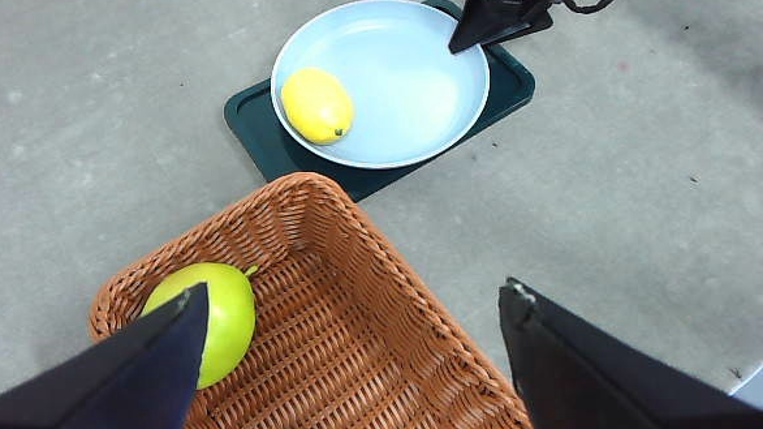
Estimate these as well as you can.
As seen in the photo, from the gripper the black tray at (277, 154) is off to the left.
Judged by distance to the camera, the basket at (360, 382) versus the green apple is closer.
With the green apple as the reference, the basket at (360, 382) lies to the right in the picture.
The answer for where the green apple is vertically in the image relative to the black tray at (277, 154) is down.
